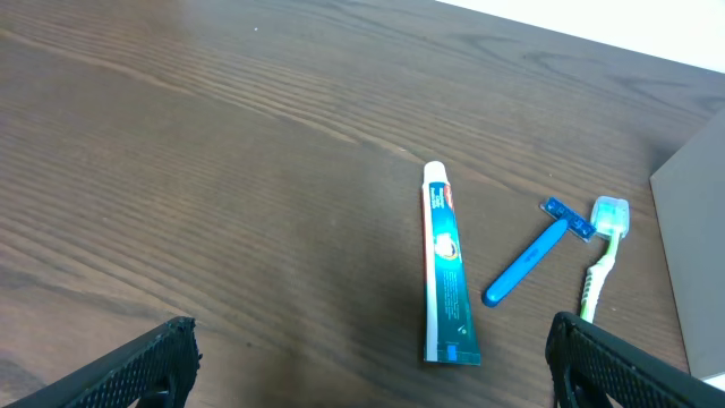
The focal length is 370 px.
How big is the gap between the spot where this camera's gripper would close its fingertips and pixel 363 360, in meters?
0.123

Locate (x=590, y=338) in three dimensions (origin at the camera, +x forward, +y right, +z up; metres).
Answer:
(0.078, 0.048, -0.028)

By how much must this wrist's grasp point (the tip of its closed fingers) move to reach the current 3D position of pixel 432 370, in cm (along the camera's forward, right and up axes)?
(11.1, 3.9, -5.9)

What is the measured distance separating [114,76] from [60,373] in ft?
0.885

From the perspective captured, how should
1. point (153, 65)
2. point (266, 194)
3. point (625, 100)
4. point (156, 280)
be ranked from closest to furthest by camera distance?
point (156, 280)
point (266, 194)
point (153, 65)
point (625, 100)

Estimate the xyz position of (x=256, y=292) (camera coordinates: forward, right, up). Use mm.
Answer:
(223, -66, -53)

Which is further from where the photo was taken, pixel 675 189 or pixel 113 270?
pixel 675 189

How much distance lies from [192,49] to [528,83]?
37.1 cm

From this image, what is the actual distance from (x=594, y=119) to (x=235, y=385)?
0.411 metres

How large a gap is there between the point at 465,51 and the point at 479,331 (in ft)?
1.152

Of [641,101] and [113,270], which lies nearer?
[113,270]

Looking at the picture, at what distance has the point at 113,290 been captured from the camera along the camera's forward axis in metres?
0.215

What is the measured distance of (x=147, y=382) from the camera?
0.075 m

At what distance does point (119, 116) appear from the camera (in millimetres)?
308

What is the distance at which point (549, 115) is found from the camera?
38.1 cm

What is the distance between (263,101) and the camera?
13.48 inches

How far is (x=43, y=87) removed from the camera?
320 millimetres

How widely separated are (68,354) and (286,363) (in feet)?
0.371

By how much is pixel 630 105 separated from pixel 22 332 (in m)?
0.562

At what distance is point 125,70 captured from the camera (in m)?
0.348

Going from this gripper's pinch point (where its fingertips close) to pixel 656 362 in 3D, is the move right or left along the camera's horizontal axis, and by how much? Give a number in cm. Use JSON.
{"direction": "right", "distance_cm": 5.4}

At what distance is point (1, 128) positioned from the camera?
0.931 feet

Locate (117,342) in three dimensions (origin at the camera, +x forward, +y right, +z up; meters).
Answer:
(0.197, -0.134, -0.074)

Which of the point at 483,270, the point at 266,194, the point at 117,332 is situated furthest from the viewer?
the point at 266,194

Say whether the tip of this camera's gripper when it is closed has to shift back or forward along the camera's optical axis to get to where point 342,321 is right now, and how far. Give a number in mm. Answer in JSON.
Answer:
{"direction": "forward", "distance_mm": 123}

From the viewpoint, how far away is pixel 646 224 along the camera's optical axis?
297 millimetres

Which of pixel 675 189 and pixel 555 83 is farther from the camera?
pixel 555 83
